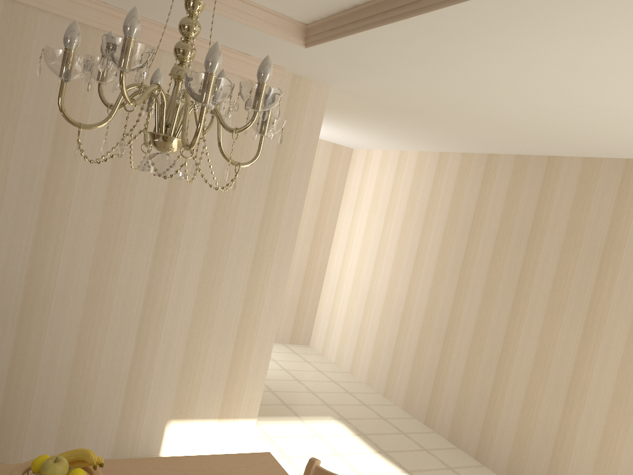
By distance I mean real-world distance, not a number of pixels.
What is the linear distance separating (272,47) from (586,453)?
3.28 meters

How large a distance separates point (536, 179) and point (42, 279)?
358 centimetres

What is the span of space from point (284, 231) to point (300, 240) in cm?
297

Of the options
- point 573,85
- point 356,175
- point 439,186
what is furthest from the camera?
point 356,175

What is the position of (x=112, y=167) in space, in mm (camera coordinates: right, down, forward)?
(-1115, -384, 3002)

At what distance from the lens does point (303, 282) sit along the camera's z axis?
666 centimetres

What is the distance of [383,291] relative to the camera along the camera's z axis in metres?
5.77

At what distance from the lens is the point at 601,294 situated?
3.75 metres

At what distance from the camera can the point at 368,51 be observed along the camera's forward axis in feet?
8.66

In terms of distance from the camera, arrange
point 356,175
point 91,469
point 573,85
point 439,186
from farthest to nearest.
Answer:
point 356,175, point 439,186, point 573,85, point 91,469

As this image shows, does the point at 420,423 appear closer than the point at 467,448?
No

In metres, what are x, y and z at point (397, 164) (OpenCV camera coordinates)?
(0.88, -0.78, 5.91)

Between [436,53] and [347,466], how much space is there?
279 cm

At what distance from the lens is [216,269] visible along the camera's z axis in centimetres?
339

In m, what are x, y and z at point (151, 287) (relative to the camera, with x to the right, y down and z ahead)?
(-0.96, 0.29, 3.21)

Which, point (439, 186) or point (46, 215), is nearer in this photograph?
point (46, 215)

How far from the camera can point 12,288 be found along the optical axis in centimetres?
285

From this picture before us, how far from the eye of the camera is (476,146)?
181 inches

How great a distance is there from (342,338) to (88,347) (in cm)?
359

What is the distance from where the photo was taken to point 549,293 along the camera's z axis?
410cm

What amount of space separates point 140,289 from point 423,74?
197cm

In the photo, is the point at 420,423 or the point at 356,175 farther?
the point at 356,175

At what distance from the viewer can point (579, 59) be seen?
2.13 metres
